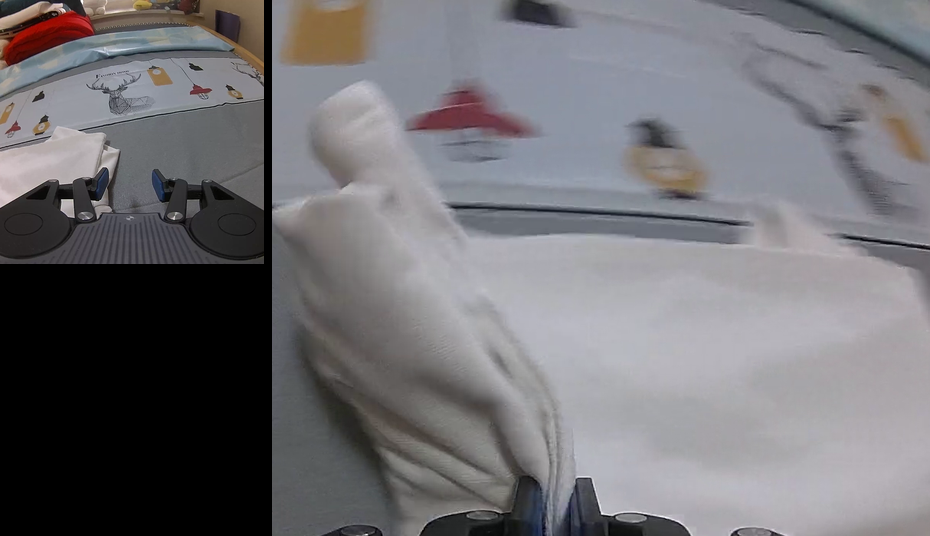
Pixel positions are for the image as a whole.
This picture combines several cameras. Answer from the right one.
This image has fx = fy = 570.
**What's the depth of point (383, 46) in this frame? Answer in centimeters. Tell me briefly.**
Along the camera's viewing axis, point (383, 46) is 37.3 centimeters out.

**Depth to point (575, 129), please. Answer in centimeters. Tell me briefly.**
Relative to the camera, point (575, 129) sits at a depth of 39.2 centimeters.

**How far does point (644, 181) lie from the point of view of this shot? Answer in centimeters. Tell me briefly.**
Point (644, 181) has a depth from the camera of 38.6 centimeters.

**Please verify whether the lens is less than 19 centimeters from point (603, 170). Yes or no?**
No.

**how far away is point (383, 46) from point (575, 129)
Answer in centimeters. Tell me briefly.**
The straight-line distance between point (575, 129) and point (383, 46) is 15.3 centimeters.

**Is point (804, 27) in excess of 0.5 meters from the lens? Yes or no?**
Yes.

